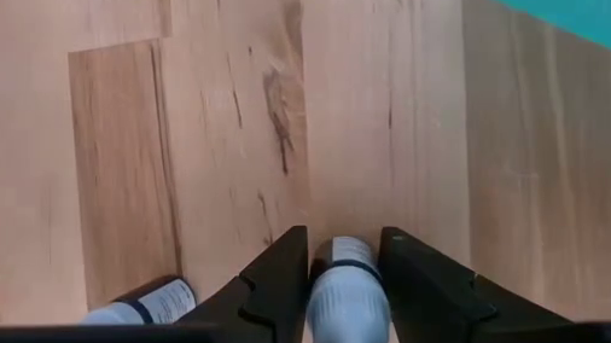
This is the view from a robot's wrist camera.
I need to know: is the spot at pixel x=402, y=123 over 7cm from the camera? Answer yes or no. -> yes
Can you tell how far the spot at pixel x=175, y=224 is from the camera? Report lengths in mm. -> about 128mm
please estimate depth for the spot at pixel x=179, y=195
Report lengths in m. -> about 0.127m
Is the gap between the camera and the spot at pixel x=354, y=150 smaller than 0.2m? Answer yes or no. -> yes
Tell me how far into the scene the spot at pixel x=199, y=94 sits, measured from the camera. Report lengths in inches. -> about 4.8in
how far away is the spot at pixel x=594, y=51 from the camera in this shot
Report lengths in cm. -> about 9.2cm
